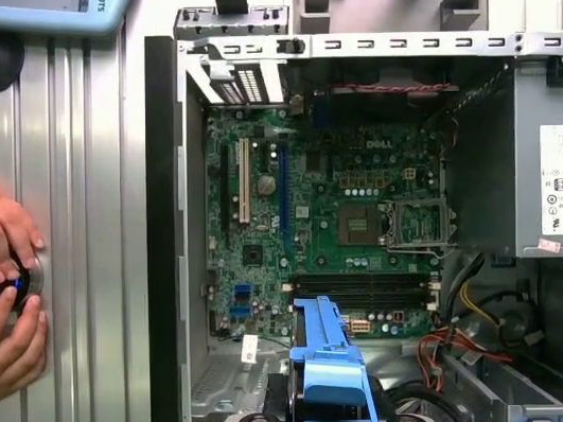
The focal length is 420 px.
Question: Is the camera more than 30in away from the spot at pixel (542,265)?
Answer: no

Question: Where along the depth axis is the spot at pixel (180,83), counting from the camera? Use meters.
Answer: approximately 0.297m

